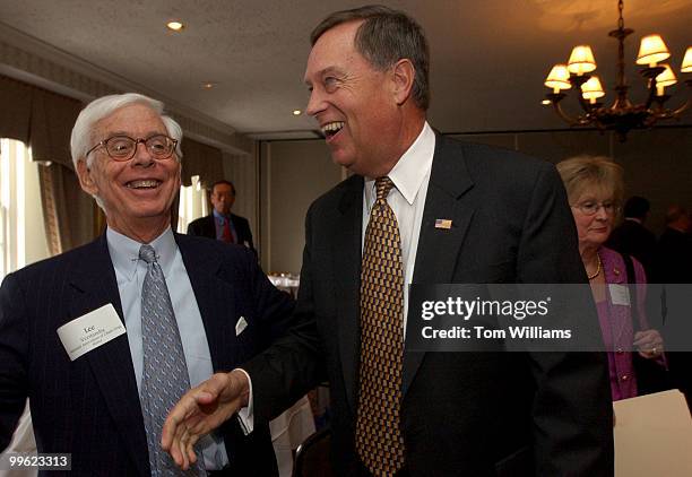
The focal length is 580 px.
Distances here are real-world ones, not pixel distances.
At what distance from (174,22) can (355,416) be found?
4.47 meters

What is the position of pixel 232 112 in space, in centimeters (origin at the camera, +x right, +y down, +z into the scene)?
(-167, -185, 847)

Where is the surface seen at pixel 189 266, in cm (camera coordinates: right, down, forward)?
(-42, 7, 155)

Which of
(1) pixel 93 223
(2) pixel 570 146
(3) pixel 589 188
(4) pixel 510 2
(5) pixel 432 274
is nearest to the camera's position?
(5) pixel 432 274

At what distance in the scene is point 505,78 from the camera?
6.73 m

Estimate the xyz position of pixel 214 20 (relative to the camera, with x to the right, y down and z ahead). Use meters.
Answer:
(-1.11, -1.83, 4.84)

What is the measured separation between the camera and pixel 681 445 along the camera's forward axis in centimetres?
161

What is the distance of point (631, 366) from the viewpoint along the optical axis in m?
2.00

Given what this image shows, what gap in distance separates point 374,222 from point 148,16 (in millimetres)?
4207

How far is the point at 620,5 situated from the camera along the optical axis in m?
4.51

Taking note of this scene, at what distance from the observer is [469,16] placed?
480cm

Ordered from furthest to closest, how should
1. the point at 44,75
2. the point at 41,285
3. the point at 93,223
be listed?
the point at 93,223, the point at 44,75, the point at 41,285

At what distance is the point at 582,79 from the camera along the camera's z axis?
14.4 ft

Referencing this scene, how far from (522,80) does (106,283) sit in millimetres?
6387

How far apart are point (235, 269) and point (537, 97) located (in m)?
7.06

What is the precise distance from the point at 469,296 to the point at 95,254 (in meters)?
0.95

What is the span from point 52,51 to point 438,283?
561 cm

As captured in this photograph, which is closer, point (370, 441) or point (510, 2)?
point (370, 441)

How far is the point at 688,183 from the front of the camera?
31.8 feet

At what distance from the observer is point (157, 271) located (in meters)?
1.47

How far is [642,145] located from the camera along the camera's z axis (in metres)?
9.83

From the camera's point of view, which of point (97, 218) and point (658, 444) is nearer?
point (658, 444)

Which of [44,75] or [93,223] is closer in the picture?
[44,75]
